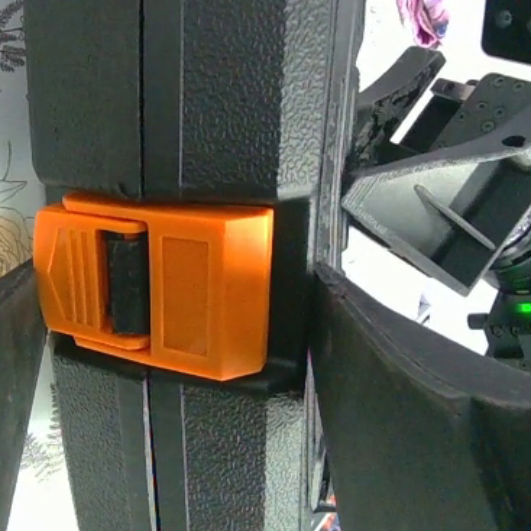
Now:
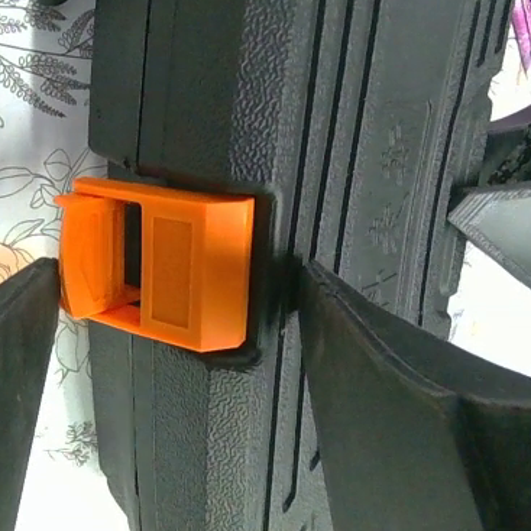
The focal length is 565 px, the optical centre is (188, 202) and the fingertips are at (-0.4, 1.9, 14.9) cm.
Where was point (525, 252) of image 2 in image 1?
[405, 226]
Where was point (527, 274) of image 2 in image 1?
[408, 245]
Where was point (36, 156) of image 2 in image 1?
out of view
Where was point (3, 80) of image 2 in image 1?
out of view
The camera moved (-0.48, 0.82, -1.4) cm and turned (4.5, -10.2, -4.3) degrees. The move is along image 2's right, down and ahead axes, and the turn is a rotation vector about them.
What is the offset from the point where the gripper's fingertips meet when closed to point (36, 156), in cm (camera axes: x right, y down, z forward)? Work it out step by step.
In image 1: out of view, so can't triangulate
Depth by eye ≈ 16.8 cm
Right of the camera = (x − centre x) × depth / focal length = (36 − 188) × 16.8 / 565 = -4.5 cm
Down from the camera = (y − centre y) × depth / focal length = (156 − 202) × 16.8 / 565 = -1.4 cm
Offset = (right, down, depth) − fingertips = (-4.5, -1.4, 16.8) − (-0.4, 1.9, 14.9) = (-4.1, -3.3, 1.9) cm
Between the fingers? no
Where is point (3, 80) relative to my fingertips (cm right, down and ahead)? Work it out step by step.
In image 1: out of view, so can't triangulate
Depth by eye ≈ 15.7 cm
Right of the camera = (x − centre x) × depth / focal length = (3 − 188) × 15.7 / 565 = -5.1 cm
Down from the camera = (y − centre y) × depth / focal length = (80 − 202) × 15.7 / 565 = -3.4 cm
Offset = (right, down, depth) − fingertips = (-5.1, -3.4, 15.7) − (-0.4, 1.9, 14.9) = (-4.7, -5.3, 0.8) cm
Between the fingers? no
